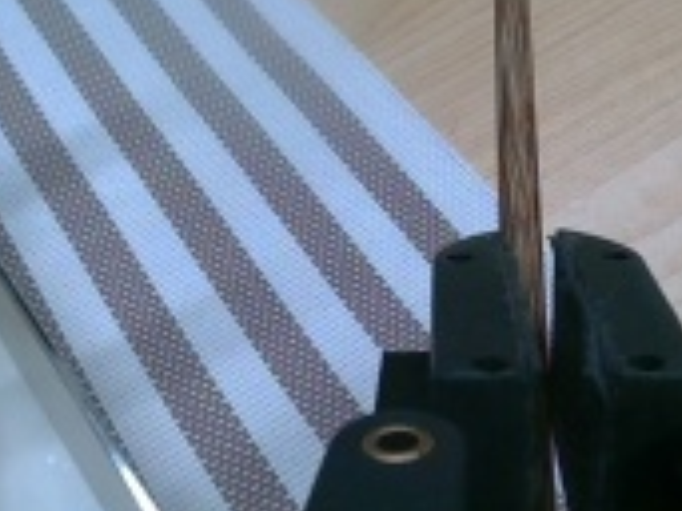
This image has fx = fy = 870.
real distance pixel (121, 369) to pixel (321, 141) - 7.7 centimeters.
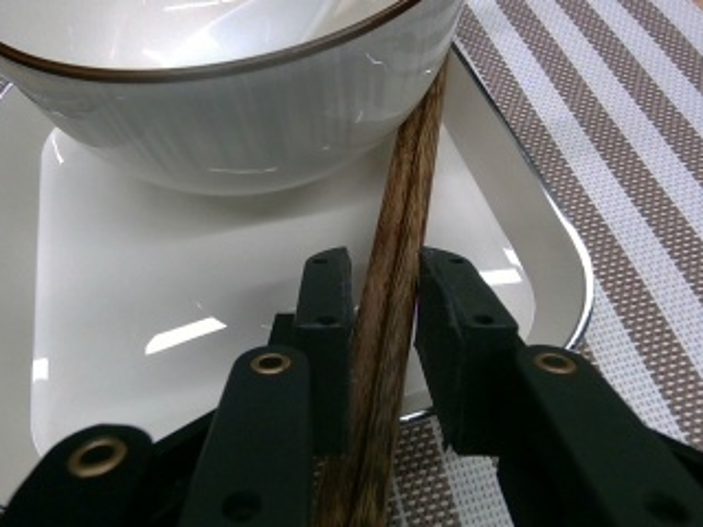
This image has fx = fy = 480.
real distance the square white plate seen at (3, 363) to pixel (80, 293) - 2.6 centimeters.
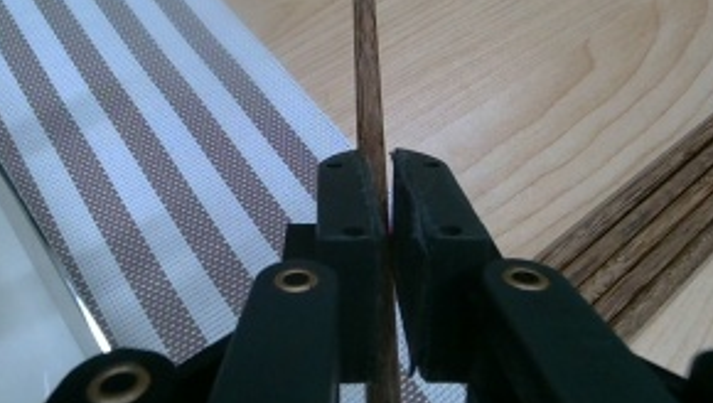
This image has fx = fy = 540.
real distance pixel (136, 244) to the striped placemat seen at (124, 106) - 6.1 centimeters.
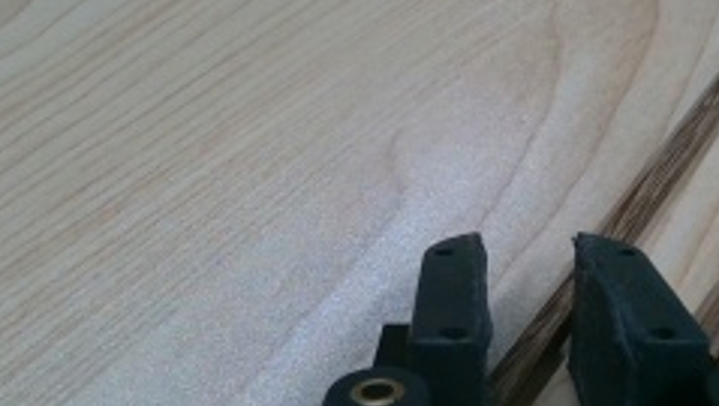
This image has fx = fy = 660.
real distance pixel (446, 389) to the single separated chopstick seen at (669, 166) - 8.0 centimeters.
